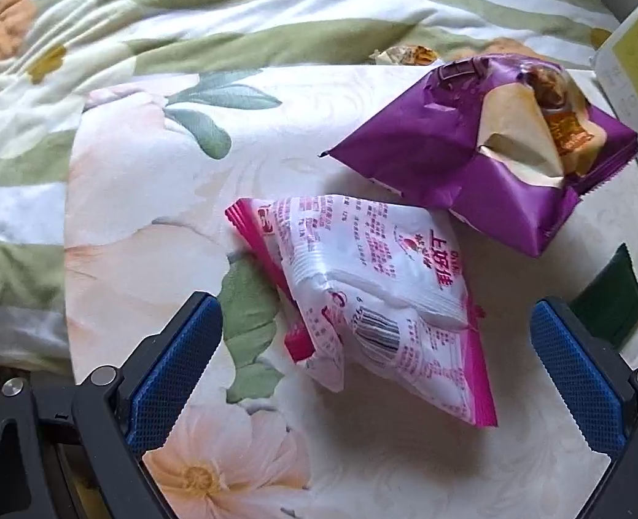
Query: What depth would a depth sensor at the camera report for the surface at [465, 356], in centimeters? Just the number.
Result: 14.8
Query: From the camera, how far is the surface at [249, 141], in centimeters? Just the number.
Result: 19.4
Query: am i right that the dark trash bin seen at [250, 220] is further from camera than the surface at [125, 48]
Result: not in frame
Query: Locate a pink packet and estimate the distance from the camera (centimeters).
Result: [379, 307], 12.5cm
